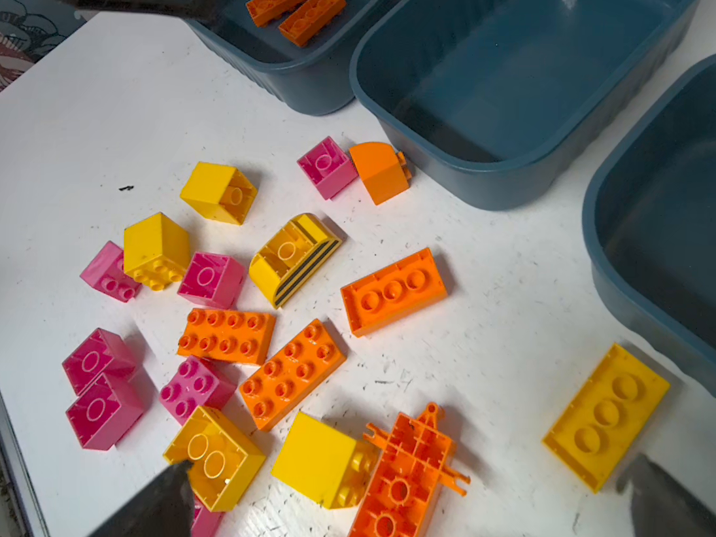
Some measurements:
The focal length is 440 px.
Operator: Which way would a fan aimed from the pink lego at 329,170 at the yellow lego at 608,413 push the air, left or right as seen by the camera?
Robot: Right.
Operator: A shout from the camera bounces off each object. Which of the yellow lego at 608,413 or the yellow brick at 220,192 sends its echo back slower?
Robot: The yellow brick.
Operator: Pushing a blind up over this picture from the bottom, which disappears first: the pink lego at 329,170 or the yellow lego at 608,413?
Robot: The yellow lego.
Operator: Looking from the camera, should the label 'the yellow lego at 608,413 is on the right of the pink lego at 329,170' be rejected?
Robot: No.
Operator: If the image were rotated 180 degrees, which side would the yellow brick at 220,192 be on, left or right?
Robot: Right.
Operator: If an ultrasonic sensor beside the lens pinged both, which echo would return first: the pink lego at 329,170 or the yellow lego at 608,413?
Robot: The yellow lego.
